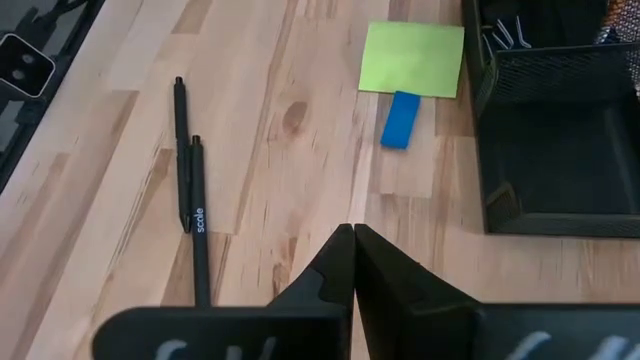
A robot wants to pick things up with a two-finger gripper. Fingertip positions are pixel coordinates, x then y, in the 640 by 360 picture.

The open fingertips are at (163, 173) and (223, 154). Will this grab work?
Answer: Yes

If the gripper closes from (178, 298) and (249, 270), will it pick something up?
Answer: No

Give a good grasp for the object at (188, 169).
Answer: [[168, 182], [218, 167]]

